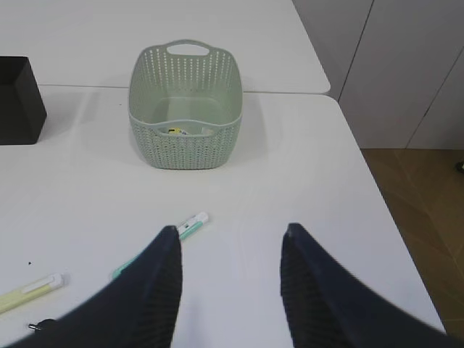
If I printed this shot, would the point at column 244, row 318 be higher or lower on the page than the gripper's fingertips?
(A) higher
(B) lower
(B)
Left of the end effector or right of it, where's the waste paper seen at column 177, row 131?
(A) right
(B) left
(B)
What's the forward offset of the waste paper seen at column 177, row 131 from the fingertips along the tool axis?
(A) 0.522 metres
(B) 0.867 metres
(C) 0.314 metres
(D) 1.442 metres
(C)
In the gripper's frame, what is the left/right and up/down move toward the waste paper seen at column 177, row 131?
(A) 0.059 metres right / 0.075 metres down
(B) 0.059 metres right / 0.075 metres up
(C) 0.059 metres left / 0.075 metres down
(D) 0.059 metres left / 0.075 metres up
(C)
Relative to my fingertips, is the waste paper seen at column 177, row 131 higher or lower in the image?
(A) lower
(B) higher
(B)
